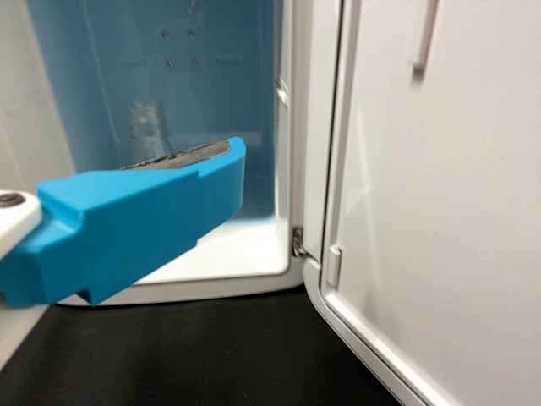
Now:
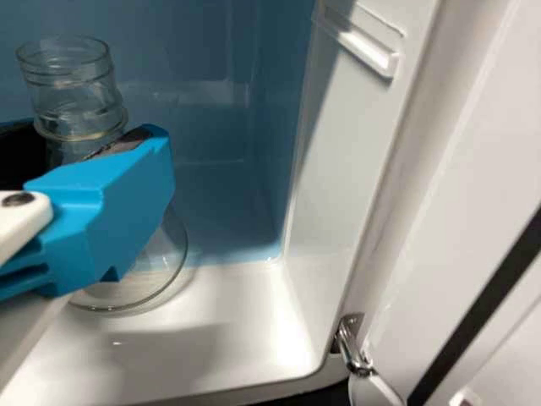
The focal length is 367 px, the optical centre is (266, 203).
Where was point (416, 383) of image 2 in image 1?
[321, 248]
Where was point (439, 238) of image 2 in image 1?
[313, 170]
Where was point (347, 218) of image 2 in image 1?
[286, 176]
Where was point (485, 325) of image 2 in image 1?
[330, 200]
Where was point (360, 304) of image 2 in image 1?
[299, 220]
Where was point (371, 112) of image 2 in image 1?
[285, 123]
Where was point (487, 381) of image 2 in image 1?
[341, 230]
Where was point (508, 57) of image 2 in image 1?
[313, 93]
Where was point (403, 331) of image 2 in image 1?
[313, 224]
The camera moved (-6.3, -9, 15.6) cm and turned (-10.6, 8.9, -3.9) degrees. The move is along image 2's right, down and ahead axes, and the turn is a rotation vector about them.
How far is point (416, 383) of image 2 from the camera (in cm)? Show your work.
Match in image 1: (321, 248)
Lens distortion: small
Without the rotation = (321, 248) rotated by (10.6, -8.9, 3.9) degrees = (262, 181)
Shift in y = 181 − 383 = -202 px
Pixels from centre = 181 − 203 = -22 px
Depth = (focal length × move down − pixels from centre × move ahead) / shift = (367 × (-9) − (-22) × 15.6) / (-202) = (-3303 − (-343.2)) / (-202) = -2959.8 / (-202) = 14.7 cm
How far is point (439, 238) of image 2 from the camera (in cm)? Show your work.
Match in image 1: (313, 170)
Lens distortion: small
Without the rotation = (313, 170) rotated by (10.6, -8.9, 3.9) degrees = (261, 102)
Shift in x = 261 − 439 = -178 px
Pixels from centre = 261 − 266 = -5 px
Depth = (focal length × move right − pixels from centre × move ahead) / shift = (367 × (-6.3) − (-5) × 15.6) / (-178) = (-2312.1 − (-78)) / (-178) = -2234.1 / (-178) = 12.6 cm
